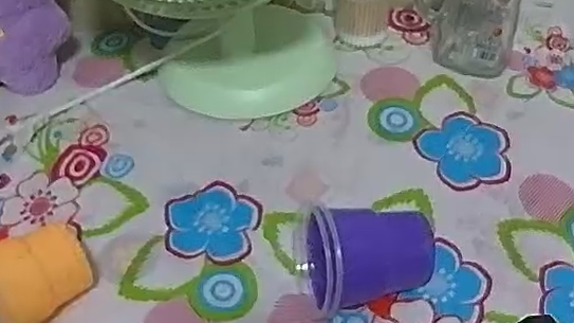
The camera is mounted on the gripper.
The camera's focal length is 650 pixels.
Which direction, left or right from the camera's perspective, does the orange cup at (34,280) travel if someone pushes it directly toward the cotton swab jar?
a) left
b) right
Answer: b) right
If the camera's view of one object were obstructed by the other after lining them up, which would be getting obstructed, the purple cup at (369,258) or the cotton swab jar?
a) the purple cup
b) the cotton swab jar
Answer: b) the cotton swab jar
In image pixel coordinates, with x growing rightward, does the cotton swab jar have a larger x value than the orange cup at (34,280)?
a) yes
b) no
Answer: a) yes
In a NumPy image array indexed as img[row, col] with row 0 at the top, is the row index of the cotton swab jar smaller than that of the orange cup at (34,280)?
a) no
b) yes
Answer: b) yes
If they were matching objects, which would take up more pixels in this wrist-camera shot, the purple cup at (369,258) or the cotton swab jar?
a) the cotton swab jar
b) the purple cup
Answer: b) the purple cup
